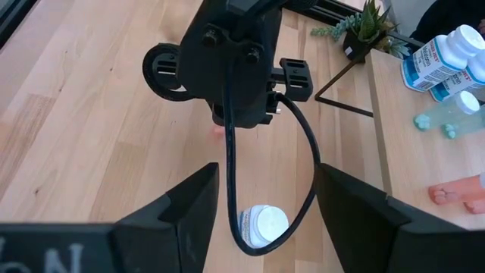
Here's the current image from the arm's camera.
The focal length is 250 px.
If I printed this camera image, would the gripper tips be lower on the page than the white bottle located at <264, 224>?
no
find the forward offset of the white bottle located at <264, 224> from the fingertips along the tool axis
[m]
0.126
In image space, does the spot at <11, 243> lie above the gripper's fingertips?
no
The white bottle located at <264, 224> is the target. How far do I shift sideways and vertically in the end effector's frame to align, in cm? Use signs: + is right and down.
(1.6, 13.8)
